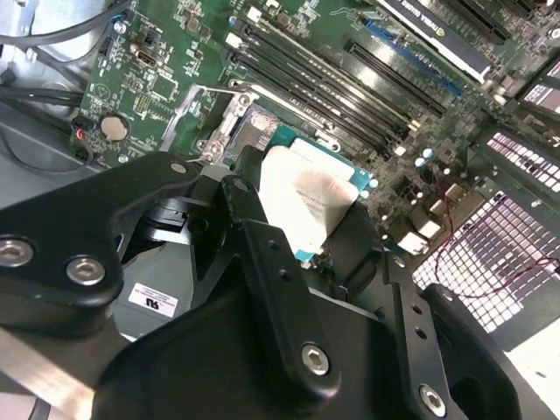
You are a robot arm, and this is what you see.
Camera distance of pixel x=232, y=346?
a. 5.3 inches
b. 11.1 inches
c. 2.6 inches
c
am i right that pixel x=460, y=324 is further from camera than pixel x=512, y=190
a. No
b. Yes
a
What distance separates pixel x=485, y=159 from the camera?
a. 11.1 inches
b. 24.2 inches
a
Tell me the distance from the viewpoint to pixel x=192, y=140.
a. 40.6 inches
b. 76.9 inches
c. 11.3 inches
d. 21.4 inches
c
